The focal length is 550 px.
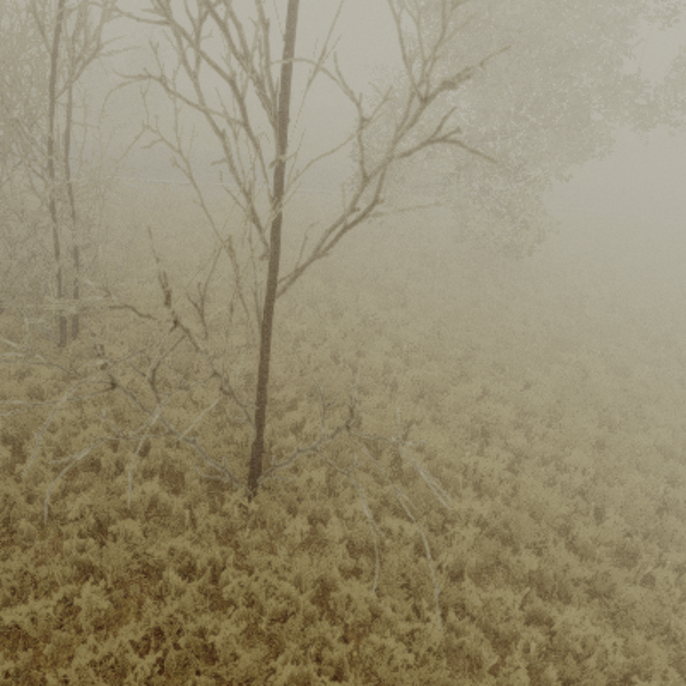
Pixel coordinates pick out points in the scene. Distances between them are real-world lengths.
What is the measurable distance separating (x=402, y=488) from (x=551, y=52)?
13.2 m

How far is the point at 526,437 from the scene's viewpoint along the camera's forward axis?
12.1m

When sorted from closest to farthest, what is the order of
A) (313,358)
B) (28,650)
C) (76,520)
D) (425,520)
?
1. (28,650)
2. (76,520)
3. (425,520)
4. (313,358)

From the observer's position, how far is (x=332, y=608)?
775 cm

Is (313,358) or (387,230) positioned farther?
(387,230)

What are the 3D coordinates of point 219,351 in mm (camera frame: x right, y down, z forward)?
(-2840, 138, 12522)

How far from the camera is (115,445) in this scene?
32.1ft

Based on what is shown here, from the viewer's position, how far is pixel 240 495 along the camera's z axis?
8.68 m

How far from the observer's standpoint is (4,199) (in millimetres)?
10861

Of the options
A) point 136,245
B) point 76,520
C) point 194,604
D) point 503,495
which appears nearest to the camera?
point 194,604

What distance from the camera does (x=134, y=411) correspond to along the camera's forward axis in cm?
1003

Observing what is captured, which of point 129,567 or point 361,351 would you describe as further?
point 361,351

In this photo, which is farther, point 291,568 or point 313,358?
point 313,358

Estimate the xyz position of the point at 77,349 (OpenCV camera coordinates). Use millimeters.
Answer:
(-5680, 99, 11543)

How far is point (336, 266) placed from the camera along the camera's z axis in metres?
17.5

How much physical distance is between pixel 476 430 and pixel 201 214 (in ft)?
43.7

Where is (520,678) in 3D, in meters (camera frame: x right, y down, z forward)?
(2.16, 4.04, 7.31)

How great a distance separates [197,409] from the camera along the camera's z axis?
34.7 feet

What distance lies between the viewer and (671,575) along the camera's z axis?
9.00 m

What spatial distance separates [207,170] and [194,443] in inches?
809

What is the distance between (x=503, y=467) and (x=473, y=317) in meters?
6.28
